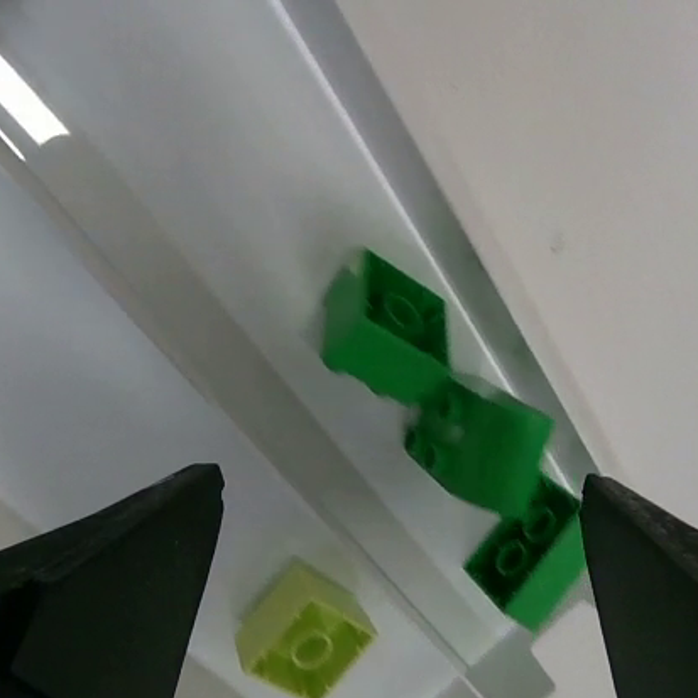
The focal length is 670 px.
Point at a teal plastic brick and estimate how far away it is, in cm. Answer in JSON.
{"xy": [384, 337], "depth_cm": 17.2}
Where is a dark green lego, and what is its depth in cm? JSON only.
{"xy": [479, 440], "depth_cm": 19.6}
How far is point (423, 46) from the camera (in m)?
0.187
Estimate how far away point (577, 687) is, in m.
0.304
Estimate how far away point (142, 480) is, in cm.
19.1
